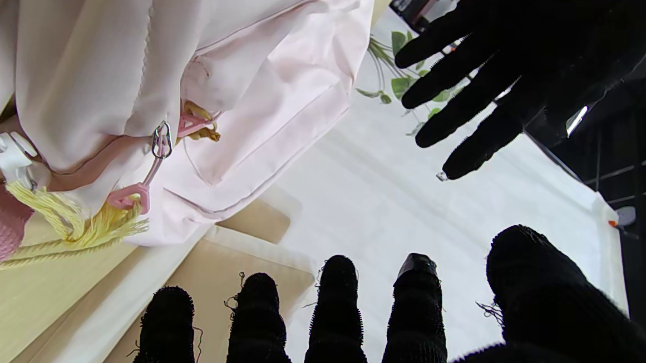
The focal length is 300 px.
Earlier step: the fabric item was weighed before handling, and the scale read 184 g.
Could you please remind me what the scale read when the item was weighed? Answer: 184 g
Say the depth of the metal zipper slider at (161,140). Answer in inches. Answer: I'd say 6.4 inches.
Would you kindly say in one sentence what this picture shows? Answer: Black fingers reach in from the edges near a pale pink fabric item with zip pulls and yellow cords, with some green leaves in the background.
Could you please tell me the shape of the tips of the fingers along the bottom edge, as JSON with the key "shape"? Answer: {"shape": "rounded"}
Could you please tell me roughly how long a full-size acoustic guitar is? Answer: About 1 metre
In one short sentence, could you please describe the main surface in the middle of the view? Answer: It is a plain, white, smooth-looking surface.
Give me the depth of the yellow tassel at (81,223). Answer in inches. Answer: 6.4 inches from the camera.
